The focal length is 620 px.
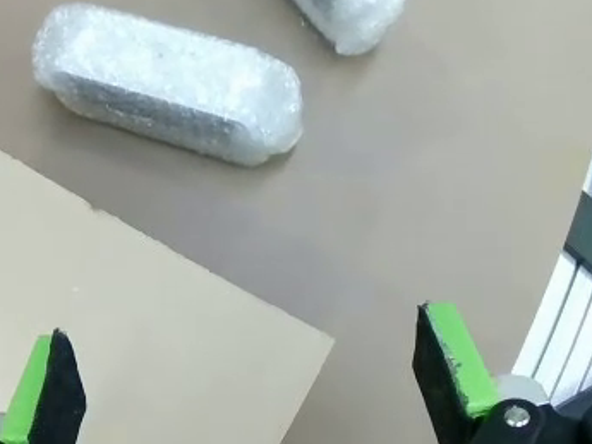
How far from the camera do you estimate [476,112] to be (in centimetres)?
46.3

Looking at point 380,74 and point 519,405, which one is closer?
point 519,405

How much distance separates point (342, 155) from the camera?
17.41 inches

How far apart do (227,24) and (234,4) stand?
0.062 ft

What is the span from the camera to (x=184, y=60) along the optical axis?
0.358m

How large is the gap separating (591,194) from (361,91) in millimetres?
325

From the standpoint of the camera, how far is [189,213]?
1.379 feet

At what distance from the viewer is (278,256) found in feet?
1.387

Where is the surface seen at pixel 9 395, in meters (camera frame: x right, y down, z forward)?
(-0.141, 0.091, 0.283)

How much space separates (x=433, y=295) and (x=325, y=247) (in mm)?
85

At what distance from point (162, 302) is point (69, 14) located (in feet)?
0.638

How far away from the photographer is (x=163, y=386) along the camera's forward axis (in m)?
0.295

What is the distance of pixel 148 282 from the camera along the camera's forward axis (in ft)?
0.992

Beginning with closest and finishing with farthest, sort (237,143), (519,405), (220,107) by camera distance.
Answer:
(519,405)
(220,107)
(237,143)

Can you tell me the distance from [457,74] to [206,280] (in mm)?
274

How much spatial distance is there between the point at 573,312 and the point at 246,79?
0.437m

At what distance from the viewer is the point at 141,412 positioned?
291 mm

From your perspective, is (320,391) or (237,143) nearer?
(237,143)

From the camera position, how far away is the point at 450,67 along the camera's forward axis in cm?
46.7

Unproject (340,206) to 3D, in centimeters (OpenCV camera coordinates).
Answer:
(3.1, -1.0, 43.5)

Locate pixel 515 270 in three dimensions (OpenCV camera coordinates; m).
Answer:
(0.164, 0.038, 0.444)

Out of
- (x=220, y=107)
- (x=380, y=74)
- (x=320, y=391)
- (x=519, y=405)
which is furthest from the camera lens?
(x=380, y=74)

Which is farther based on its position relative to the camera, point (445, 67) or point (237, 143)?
point (445, 67)
